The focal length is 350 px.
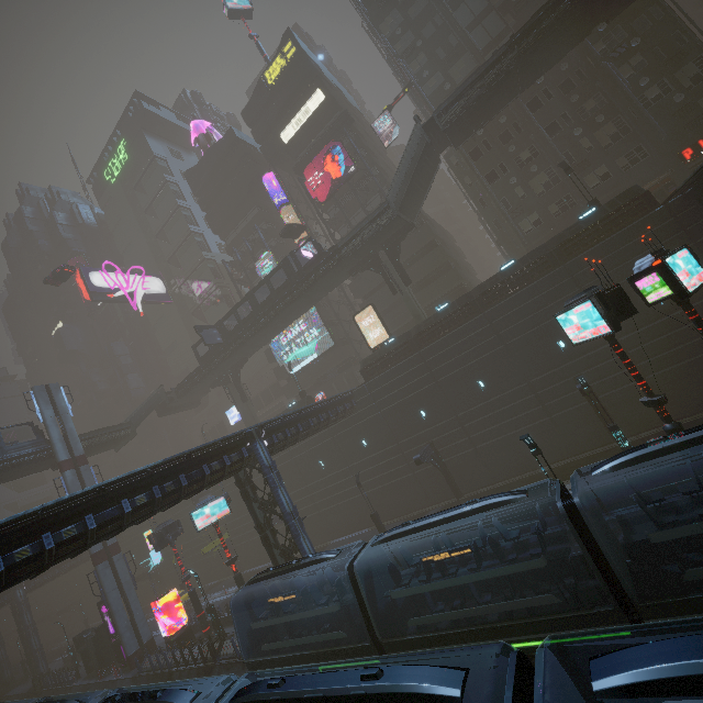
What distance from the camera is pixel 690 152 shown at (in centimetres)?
2839

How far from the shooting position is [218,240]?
68.9m

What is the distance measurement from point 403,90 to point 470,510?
4330 centimetres

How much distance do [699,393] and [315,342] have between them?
36765 millimetres

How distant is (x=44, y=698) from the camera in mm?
37656

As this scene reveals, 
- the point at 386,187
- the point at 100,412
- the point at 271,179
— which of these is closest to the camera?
the point at 386,187

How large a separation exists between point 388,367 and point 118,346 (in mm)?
68329

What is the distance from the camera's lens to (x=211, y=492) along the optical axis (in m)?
44.6

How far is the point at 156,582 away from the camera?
166ft

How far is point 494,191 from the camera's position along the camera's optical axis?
34.5 m

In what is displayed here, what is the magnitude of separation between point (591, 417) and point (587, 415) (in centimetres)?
28

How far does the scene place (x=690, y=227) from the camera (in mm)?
20703

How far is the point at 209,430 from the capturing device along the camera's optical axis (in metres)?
66.9

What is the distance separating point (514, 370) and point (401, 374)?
8.99 meters

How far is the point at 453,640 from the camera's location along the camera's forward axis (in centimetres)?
1140

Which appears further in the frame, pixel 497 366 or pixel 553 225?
pixel 553 225

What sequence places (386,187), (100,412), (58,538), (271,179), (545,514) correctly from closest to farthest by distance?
(58,538) → (545,514) → (386,187) → (271,179) → (100,412)

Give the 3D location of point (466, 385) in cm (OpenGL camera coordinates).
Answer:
(915, -267, -2802)

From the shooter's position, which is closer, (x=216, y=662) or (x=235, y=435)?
(x=235, y=435)

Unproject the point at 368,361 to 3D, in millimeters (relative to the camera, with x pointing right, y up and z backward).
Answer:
(1577, -967, -32562)

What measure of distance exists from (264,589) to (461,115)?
115 ft

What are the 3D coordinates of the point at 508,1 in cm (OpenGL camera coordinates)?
(1504, 3362, -3378)

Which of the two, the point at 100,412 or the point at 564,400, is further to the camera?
the point at 100,412
